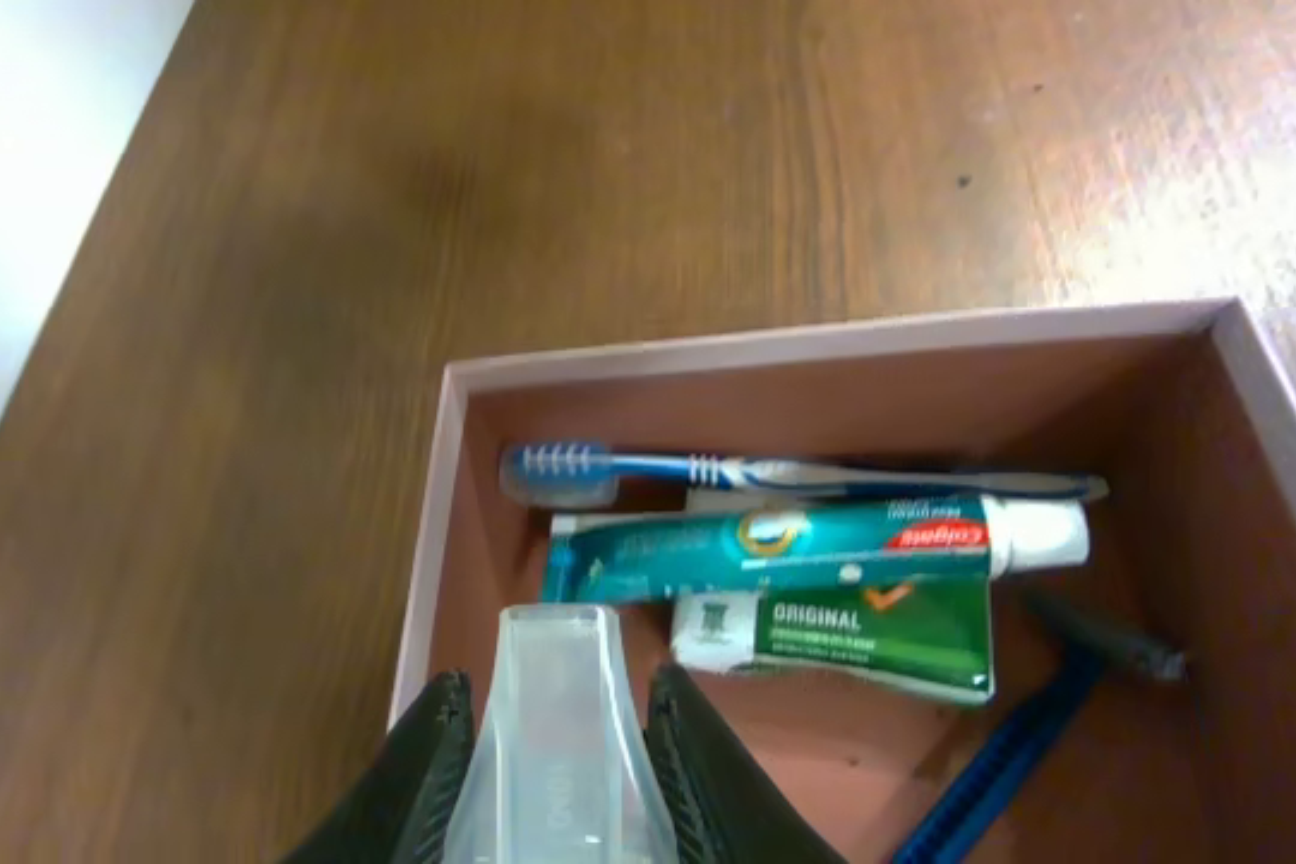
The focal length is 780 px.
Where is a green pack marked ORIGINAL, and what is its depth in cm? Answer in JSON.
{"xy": [831, 637], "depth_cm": 21.8}
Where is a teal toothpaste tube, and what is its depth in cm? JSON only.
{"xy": [807, 546], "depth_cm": 21.3}
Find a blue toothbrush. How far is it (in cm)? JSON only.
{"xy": [762, 469], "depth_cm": 24.8}
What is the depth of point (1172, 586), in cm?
21.0
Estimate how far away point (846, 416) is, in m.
0.229
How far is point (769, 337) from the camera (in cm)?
20.2
